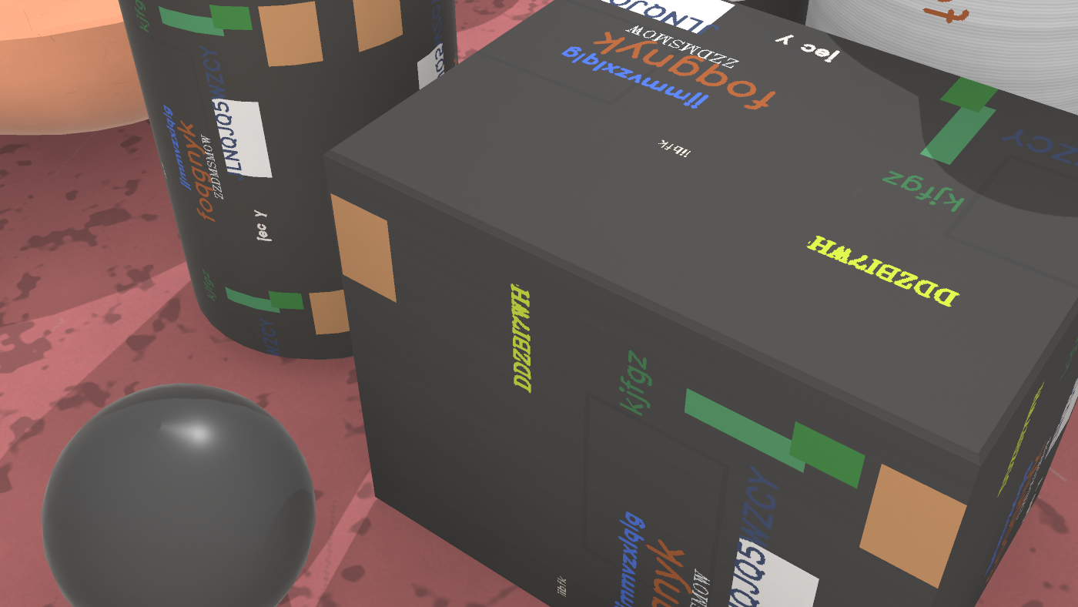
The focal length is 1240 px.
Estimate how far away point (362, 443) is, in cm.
24.2
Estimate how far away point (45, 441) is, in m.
0.243
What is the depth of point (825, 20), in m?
0.222
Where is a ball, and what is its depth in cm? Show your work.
Position in the image: (179, 504)
Edges: (45, 494), (314, 494)
Size in the image = 314 − 45 = 269 px
Actual size ≈ 4.1 cm
Distance from the camera = focal length × actual size / size in the image = 1240 × 4.1 / 269 = 18.9 cm
